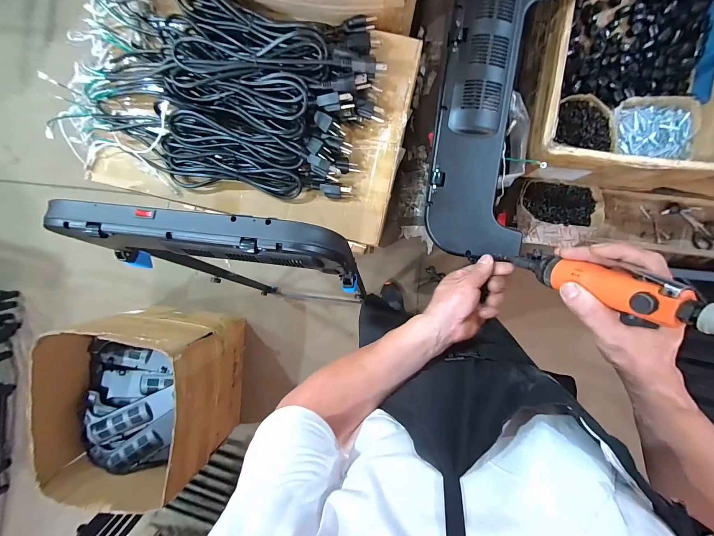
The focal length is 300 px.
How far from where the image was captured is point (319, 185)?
1.639 feet

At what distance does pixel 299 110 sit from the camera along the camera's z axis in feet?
1.527

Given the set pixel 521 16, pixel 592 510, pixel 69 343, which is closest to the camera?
pixel 592 510

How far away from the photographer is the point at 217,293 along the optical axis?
153.8 centimetres

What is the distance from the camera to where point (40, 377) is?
1.054 m

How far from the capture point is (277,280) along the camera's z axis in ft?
4.830

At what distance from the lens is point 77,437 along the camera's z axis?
1.206m

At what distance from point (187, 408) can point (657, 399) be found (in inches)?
49.45

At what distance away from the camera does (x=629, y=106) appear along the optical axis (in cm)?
63.0

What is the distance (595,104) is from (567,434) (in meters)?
0.680

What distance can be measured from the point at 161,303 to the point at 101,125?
123.5 cm

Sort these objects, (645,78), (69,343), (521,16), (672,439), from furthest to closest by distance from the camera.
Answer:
(69,343), (645,78), (521,16), (672,439)

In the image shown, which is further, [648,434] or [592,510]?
[648,434]

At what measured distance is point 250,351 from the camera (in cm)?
158.4

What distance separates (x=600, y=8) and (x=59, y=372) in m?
1.924

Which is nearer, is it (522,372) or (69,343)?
(522,372)

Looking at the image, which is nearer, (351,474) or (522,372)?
(351,474)

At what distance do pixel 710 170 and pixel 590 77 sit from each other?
11.62 inches

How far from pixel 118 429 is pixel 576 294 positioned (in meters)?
1.599

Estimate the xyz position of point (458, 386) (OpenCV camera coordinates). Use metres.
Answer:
(0.119, 0.139, 0.356)

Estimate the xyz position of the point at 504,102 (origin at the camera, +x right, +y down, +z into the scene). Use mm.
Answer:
(244, -274, 501)

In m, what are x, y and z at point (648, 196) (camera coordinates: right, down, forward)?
(0.707, -0.174, 0.736)

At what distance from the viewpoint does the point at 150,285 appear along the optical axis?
164.3 centimetres
